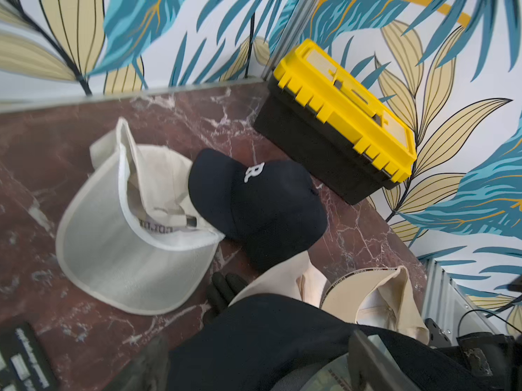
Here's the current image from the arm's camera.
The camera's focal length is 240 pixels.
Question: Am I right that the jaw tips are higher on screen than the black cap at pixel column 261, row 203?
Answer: no

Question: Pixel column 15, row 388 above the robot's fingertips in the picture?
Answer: no

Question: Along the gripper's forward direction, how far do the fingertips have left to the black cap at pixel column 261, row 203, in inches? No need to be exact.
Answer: ~10 in

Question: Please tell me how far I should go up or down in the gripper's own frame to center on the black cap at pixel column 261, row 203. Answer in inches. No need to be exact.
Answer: down by 3 in

